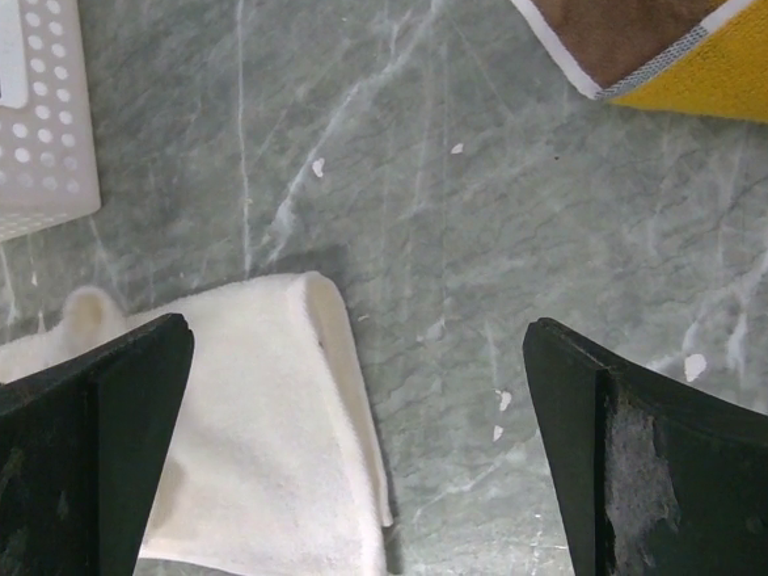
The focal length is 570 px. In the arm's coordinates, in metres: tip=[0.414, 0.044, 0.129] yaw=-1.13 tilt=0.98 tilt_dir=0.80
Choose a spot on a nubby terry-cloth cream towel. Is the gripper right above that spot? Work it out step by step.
Nubby terry-cloth cream towel: at (269, 507)
Going straight down, the gripper lands at: (493, 304)
Offset right in the picture ≈ -0.129 m
Offset up in the picture ≈ -0.116 m
Picture right, in the arm's axes = (cos(yaw), sin(yaw)) = (cos(-1.13), sin(-1.13)) = (0.427, -0.904)
Picture up, in the arm's axes = (-sin(yaw), cos(yaw)) = (0.904, 0.427)
Move = offset right * picture right + offset up * picture up = -0.129 * (0.427, -0.904) + (-0.116) * (0.904, 0.427) = (-0.160, 0.067) m
New position = tip + move = (0.414, 0.044) + (-0.160, 0.067) = (0.254, 0.111) m
Distance to move = sqrt((-0.160)^2 + 0.067^2) = 0.173 m
Lined up (within 0.02 m)? 0.173 >= 0.02, so no
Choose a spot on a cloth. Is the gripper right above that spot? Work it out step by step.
Cloth: at (767, 34)
Going straight down, the gripper lands at: (493, 304)
Offset right in the picture ≈ 0.101 m
Offset up in the picture ≈ 0.090 m
Picture right, in the arm's axes = (cos(yaw), sin(yaw)) = (cos(-1.13), sin(-1.13)) = (0.427, -0.904)
Picture up, in the arm's axes = (-sin(yaw), cos(yaw)) = (0.904, 0.427)
Move = offset right * picture right + offset up * picture up = 0.101 * (0.427, -0.904) + 0.090 * (0.904, 0.427) = (0.124, -0.053) m
New position = tip + move = (0.414, 0.044) + (0.124, -0.053) = (0.538, -0.009) m
Distance to move = sqrt(0.124^2 + (-0.053)^2) = 0.135 m
Lined up (within 0.02 m)? 0.135 >= 0.02, so no
